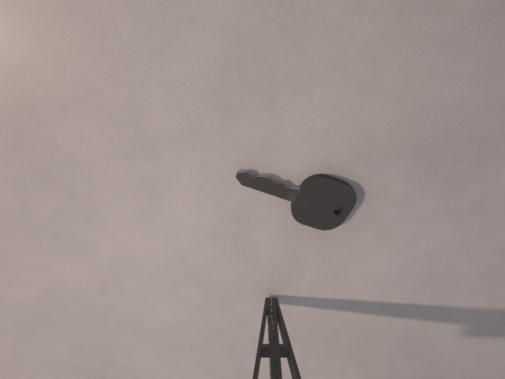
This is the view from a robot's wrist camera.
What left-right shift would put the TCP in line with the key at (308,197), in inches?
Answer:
That's 0.5 inches right.
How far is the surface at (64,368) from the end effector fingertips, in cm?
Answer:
13.8 centimeters from the fingertips.
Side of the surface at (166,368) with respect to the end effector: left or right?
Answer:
Left!
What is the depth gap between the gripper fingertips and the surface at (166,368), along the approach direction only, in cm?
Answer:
Close to 0.5 centimeters.
